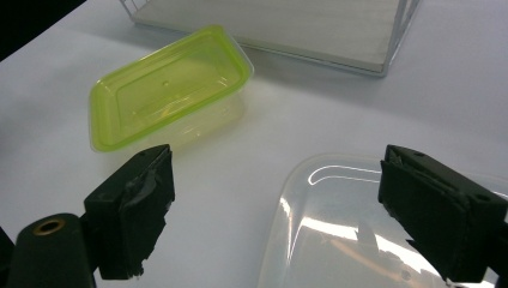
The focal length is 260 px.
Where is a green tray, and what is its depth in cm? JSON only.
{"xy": [168, 88], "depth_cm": 29.7}
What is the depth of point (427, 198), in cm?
7.3
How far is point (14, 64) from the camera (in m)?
0.439
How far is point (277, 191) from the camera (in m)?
0.218
